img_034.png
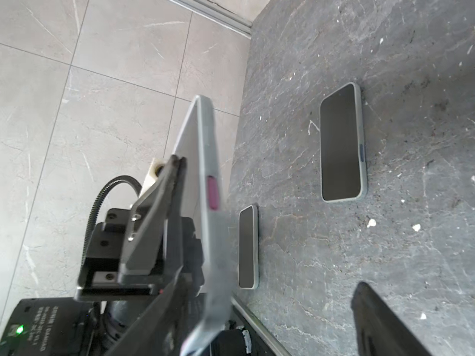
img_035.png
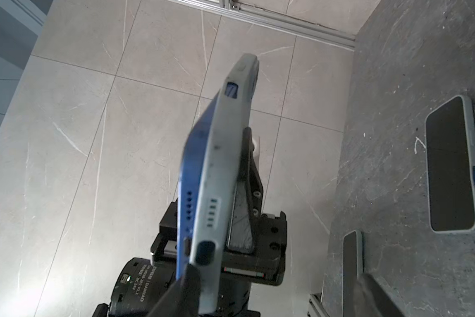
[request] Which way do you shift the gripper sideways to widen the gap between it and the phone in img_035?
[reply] left
